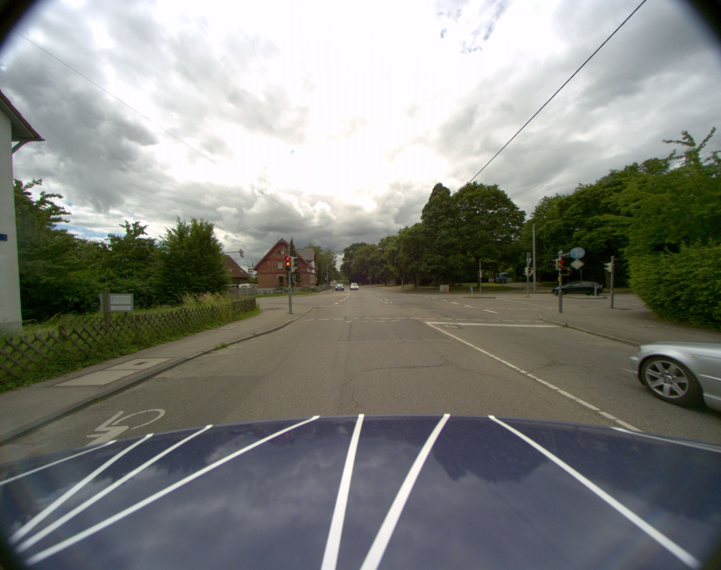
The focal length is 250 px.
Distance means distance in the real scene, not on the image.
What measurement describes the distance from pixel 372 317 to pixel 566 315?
382 inches

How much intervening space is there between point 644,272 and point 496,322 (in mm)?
6671

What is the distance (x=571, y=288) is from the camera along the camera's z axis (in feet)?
87.3

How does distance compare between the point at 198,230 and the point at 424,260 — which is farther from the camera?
the point at 424,260

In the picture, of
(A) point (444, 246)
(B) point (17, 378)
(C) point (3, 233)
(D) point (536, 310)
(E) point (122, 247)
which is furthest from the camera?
(A) point (444, 246)

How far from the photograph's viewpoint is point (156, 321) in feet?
23.3

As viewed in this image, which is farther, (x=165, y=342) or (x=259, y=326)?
(x=259, y=326)

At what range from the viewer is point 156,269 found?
1800 cm

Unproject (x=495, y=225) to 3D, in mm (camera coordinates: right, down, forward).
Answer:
(19177, -8951, 36346)

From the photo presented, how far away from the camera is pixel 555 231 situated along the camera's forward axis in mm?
33449

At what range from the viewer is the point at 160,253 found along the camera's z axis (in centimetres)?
1766

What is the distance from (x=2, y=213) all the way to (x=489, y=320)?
681 inches

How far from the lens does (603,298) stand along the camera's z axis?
20824mm

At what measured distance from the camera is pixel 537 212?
157 feet

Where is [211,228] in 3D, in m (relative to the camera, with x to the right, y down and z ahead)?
(-12.22, -4.84, 20.60)

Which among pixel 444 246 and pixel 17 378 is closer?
pixel 17 378

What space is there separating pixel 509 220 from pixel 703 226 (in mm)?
31115

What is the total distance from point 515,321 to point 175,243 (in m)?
21.3

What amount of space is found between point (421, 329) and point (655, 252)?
1229 centimetres

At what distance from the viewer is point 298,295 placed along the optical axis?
40.3 m

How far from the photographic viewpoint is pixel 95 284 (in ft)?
52.1

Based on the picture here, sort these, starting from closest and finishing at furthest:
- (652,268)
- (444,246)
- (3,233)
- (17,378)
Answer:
(17,378), (3,233), (652,268), (444,246)

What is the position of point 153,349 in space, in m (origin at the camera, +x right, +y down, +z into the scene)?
(-5.58, 1.64, 6.78)
